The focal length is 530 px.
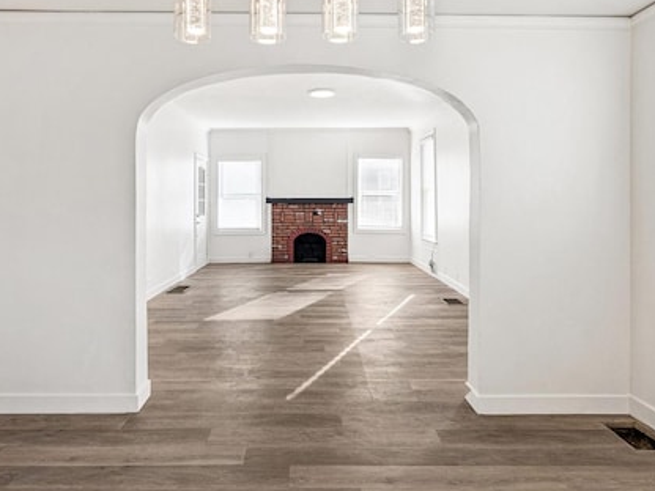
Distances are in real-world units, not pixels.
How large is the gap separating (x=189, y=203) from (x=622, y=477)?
730 centimetres

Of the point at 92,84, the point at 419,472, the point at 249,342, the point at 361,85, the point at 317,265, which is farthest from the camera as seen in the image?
the point at 317,265

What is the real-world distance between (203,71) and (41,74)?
3.15ft

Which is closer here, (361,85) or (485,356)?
(485,356)

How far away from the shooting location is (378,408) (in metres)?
3.36

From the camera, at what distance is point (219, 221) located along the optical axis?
1025 centimetres

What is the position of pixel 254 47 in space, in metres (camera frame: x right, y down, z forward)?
(-0.44, -1.18, 3.09)

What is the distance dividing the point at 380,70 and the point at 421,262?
6.48 meters

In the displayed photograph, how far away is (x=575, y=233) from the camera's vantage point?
3.25 m

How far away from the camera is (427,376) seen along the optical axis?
3.93 m

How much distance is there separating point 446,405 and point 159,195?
4.90 metres

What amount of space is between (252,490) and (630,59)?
125 inches

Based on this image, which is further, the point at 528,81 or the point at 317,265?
the point at 317,265

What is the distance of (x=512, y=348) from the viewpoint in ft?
10.9

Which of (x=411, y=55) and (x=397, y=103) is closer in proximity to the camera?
(x=411, y=55)

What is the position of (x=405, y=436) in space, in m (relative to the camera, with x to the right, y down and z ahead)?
(0.42, 1.03, 2.98)

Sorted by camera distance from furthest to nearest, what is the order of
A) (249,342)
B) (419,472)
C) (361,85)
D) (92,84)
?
(361,85) → (249,342) → (92,84) → (419,472)

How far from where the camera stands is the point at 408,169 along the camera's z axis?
33.1 feet

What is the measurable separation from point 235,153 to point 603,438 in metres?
8.31

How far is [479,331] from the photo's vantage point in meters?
3.32

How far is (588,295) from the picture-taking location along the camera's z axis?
3.29 meters

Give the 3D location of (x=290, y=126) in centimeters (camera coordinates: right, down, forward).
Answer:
(-67, -214, 943)

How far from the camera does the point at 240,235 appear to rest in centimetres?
1029
